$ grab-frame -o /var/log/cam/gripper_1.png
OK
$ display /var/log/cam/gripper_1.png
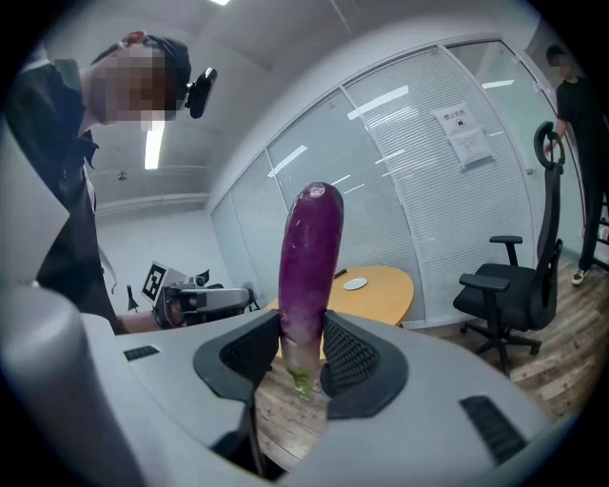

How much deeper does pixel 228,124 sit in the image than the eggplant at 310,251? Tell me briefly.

Estimated 1.85 meters.

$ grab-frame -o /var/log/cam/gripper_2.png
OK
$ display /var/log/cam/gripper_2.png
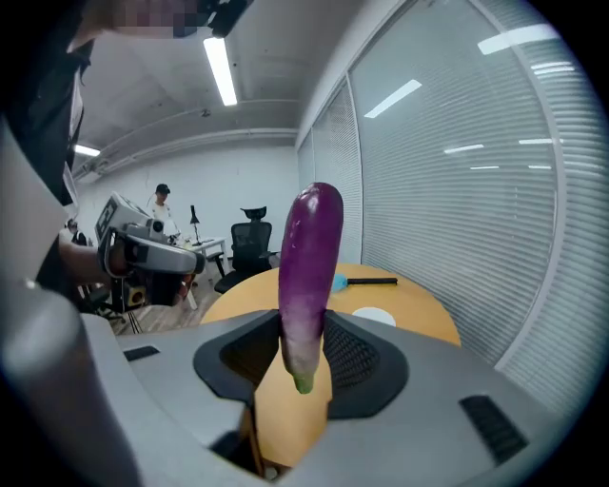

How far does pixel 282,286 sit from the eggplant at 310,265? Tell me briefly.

About 0.03 meters apart.

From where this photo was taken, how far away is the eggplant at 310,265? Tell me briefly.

Roughly 0.10 meters from the viewpoint.

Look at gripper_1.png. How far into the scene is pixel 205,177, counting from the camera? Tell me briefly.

Roughly 2.80 meters.

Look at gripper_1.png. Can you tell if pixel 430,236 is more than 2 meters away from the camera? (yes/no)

no

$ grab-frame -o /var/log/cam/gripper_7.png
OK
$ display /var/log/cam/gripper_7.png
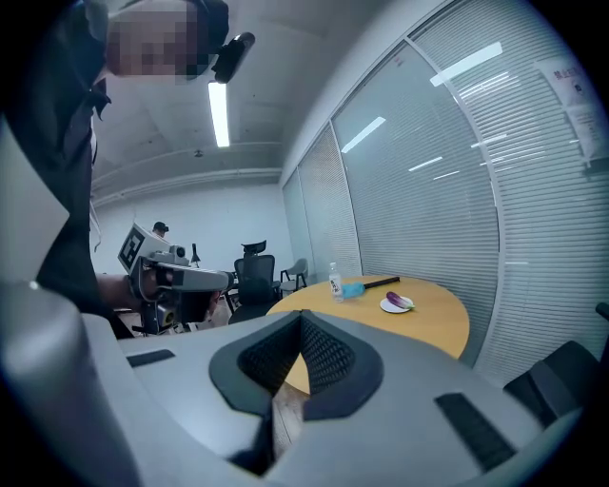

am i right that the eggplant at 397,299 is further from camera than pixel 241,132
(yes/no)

no

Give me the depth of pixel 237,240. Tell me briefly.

Close to 3.07 meters.

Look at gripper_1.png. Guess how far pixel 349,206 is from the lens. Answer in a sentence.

Its depth is about 1.20 meters.

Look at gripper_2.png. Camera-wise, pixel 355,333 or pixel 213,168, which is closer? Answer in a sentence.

Pixel 355,333 sits closer.

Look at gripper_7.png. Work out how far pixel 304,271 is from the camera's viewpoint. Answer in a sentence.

It's roughly 2.19 meters from the lens.

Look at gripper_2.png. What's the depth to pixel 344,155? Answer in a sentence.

It's 1.19 meters away.

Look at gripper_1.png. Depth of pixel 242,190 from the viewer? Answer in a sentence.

That's 2.06 meters.

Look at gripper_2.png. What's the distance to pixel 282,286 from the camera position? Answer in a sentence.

I'd estimate 0.11 meters.

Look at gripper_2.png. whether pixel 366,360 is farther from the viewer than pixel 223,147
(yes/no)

no

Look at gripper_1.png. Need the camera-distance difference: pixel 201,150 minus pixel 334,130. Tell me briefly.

About 1.22 meters.

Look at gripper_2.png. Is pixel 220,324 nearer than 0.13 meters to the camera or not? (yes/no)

yes

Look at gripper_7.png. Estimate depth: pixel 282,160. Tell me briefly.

Depth: 2.99 meters.

